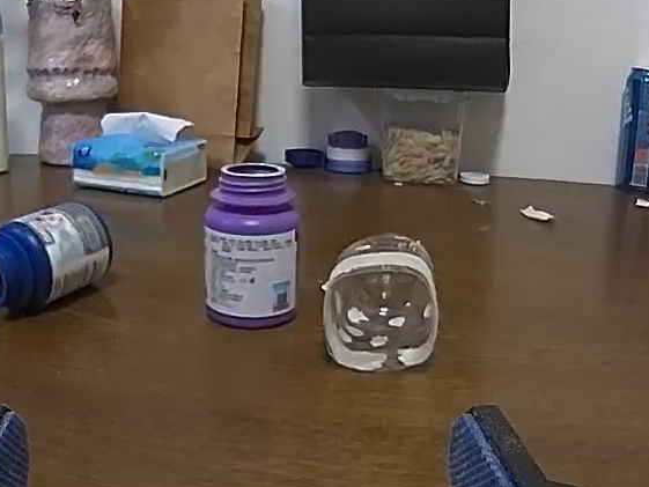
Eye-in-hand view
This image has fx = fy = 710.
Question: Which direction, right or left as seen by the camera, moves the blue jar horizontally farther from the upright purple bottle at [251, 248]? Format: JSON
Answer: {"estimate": "left"}

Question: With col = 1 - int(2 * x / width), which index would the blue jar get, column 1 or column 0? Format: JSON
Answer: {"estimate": "column 1"}

